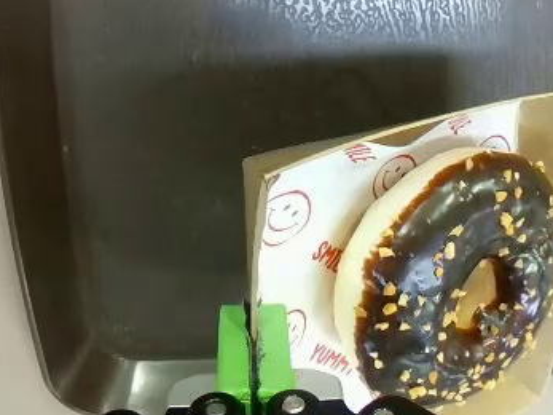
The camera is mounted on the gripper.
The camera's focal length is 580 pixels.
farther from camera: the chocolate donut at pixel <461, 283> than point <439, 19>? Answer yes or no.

no

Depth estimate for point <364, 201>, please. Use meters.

It's about 0.160 m away.

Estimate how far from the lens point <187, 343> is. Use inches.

Around 10.7 in.

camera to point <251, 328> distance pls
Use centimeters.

About 13.2 cm.

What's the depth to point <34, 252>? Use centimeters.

Roughly 22.6 cm.

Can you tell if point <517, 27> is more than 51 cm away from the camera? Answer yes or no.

no

